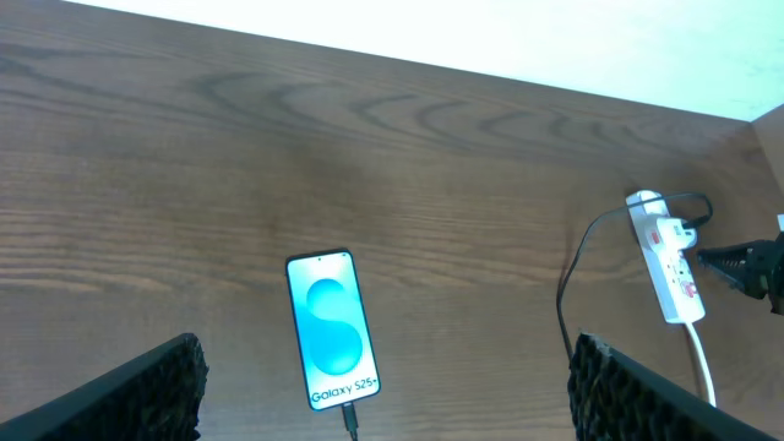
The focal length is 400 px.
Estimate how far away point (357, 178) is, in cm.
51.4
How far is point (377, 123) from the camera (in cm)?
55.6
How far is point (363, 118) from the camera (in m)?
0.55
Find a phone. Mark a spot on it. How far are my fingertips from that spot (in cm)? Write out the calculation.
Where the fingertips would meet: at (390, 361), depth ≈ 9.5 cm
Phone: at (333, 335), depth ≈ 42.3 cm
Forward = object depth - fingertip depth = 42.3 - 9.5 = 32.8 cm
Right of the fingertips ≈ -6.4 cm
Down from the fingertips ≈ 8.8 cm
Distance = √(forward² + right² + down²) = √(32.8² + (-6.4)² + 8.8²) = 34.6 cm
